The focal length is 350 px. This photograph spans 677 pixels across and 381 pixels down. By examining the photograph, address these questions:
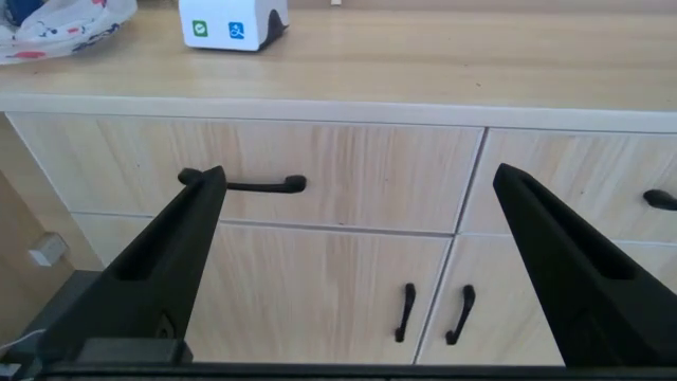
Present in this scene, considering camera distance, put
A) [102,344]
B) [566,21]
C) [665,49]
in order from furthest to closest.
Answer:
[566,21]
[665,49]
[102,344]

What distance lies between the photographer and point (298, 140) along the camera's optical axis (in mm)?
322

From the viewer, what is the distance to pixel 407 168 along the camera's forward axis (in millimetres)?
333

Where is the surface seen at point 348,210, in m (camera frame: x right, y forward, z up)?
(0.013, 0.375, -0.022)

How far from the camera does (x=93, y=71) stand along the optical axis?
365 millimetres

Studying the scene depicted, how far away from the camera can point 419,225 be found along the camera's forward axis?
0.39 metres

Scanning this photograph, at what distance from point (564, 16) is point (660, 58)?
0.18 metres

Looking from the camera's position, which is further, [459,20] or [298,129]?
[459,20]

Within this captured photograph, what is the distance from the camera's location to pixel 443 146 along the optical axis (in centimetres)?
31.5

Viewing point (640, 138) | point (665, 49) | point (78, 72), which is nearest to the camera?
point (640, 138)

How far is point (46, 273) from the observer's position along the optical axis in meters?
1.27

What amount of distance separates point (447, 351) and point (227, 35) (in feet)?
1.92

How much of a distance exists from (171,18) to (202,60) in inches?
7.79

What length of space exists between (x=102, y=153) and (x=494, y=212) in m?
0.41

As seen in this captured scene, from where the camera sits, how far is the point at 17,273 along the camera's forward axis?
116.6 centimetres

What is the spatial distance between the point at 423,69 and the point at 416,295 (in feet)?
0.97

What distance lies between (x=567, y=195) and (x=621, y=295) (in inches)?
12.83

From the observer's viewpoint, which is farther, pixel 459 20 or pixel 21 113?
pixel 459 20

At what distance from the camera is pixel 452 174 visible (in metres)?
0.33

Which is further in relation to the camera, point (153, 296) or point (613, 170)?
point (613, 170)

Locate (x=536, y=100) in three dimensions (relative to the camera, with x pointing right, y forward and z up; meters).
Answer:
(0.182, 0.312, 0.082)

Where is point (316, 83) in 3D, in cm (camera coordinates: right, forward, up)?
(-2.0, 34.5, 10.7)

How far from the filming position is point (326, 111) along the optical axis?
0.31 m
